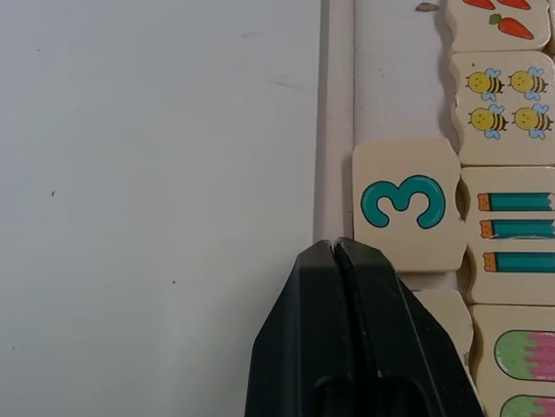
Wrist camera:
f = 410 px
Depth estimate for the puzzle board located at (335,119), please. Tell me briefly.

Measured from the camera, the puzzle board located at (335,119) is 12.0cm away.

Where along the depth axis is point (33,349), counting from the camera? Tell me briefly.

Point (33,349) is at a depth of 11.6cm.

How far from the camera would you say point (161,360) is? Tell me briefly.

The depth of point (161,360) is 10.8cm.

